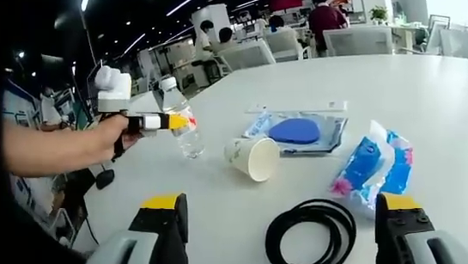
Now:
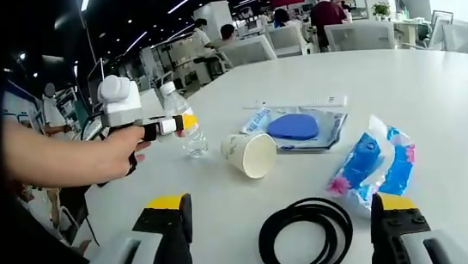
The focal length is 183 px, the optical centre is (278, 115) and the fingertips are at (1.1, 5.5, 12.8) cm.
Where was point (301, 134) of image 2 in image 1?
[303, 138]
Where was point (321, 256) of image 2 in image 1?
[326, 255]
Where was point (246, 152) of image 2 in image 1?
[251, 155]
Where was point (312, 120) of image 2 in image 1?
[313, 125]
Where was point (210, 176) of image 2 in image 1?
[214, 179]
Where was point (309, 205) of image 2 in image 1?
[313, 207]
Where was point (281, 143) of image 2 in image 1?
[283, 146]
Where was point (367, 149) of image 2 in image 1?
[368, 152]
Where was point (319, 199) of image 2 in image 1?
[323, 201]
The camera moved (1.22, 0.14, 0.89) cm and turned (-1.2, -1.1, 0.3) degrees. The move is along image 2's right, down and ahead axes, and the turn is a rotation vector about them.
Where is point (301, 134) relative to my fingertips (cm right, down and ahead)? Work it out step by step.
Match in image 1: (303, 138)
Lens distortion: small
Without the rotation = (303, 138) rotated by (1.2, 1.1, -0.3) degrees = (307, 134)
Shift in x = 307 - 301 = 6 px, too small to triangulate
Depth ≈ 34.7 cm
Right of the camera ≈ 4.5 cm
Down from the camera ≈ 3.7 cm
From the fingertips = (right, down, depth) - fingertips = (4.5, 3.7, 34.7) - (1.1, 5.5, 12.8) = (3.4, -1.8, 21.9) cm
If I closed now, would that point be between the fingertips? no
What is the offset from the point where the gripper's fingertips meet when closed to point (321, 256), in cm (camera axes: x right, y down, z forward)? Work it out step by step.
Match in image 1: (326, 255)
Lens distortion: too large to triangulate
Depth ≈ 15.3 cm
Right of the camera ≈ 4.8 cm
Down from the camera ≈ 15.6 cm
From the fingertips = (right, down, depth) - fingertips = (4.8, 15.6, 15.3) - (1.1, 5.5, 12.8) = (3.7, 10.1, 2.5) cm
If I closed now, would that point be between the fingertips? no
